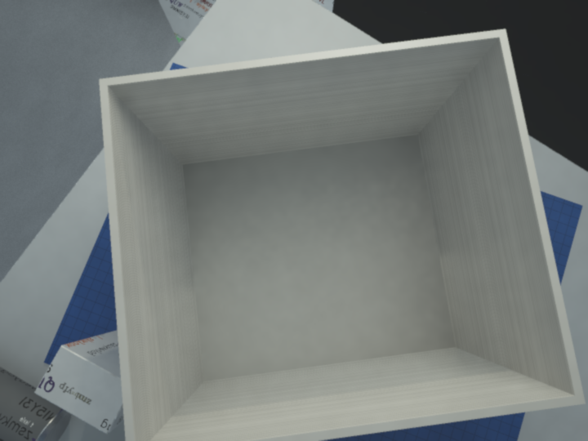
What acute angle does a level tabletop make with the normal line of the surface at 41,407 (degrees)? 29
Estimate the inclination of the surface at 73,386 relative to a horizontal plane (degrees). 0
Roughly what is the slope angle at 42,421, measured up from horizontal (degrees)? 40
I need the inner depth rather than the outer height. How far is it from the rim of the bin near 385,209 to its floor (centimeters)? 19
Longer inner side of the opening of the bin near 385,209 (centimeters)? 26
